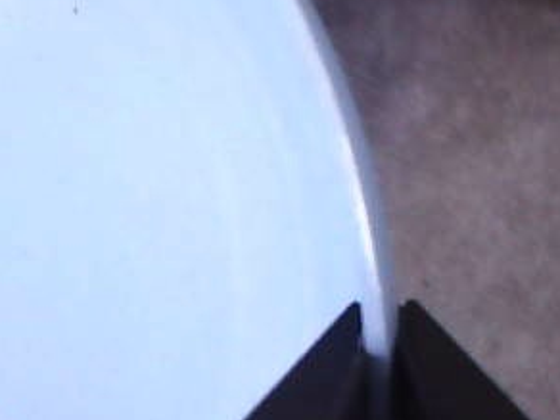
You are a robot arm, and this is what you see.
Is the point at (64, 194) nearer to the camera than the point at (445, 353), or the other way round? The point at (445, 353)
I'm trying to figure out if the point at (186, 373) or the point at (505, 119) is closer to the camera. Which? The point at (186, 373)
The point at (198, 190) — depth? 17.2 centimetres
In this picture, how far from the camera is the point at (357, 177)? 11.5 centimetres
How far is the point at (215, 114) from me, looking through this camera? 16.6 centimetres
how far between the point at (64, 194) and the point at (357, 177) 9.6 centimetres
